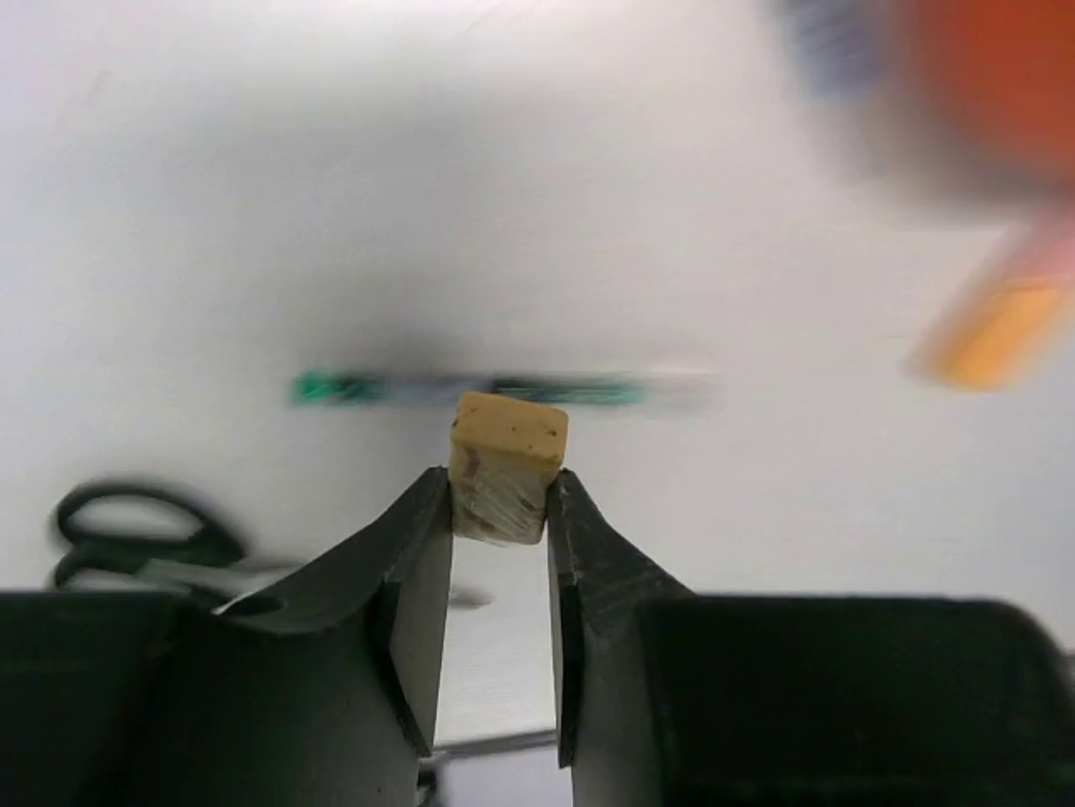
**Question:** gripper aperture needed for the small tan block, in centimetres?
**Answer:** 2.1 cm

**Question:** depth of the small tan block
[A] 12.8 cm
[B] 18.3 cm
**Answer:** [A]

